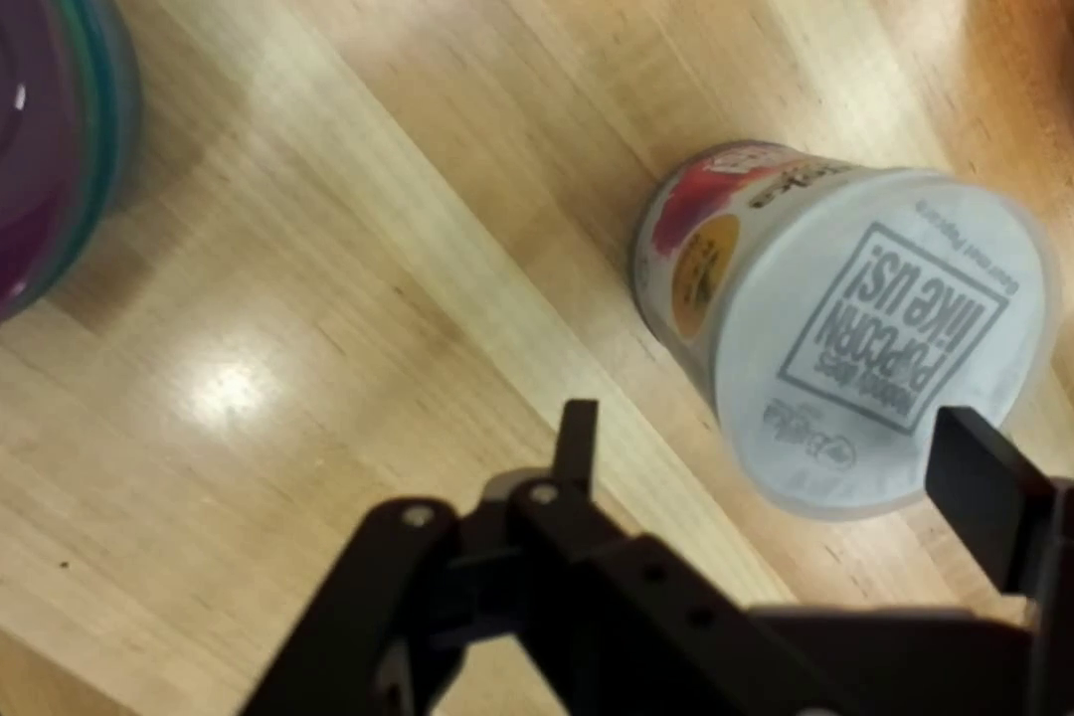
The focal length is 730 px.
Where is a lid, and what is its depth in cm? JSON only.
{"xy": [895, 299], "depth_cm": 15.3}
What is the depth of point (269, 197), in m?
0.204
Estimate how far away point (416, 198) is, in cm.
21.2
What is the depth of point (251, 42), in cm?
19.1
